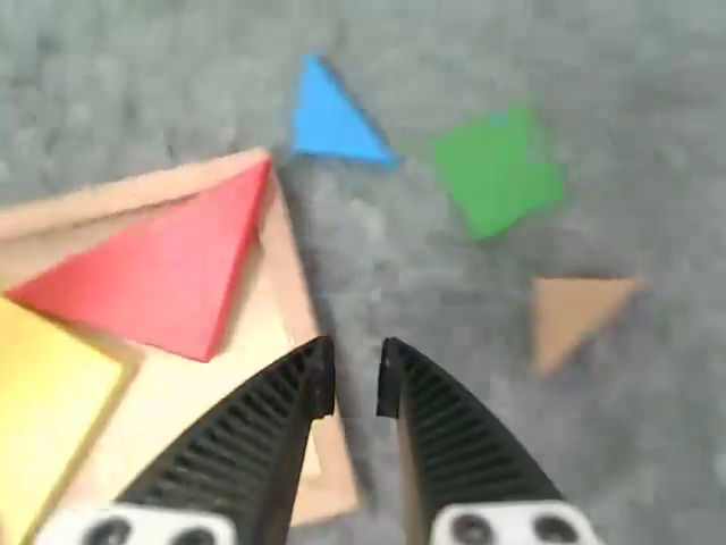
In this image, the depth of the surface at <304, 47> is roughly nineteen centimetres.
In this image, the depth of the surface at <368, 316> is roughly nineteen centimetres.
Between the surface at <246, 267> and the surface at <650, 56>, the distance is seventeen centimetres.
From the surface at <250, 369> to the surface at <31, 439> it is seven centimetres.
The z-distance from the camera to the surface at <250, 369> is eighteen centimetres.
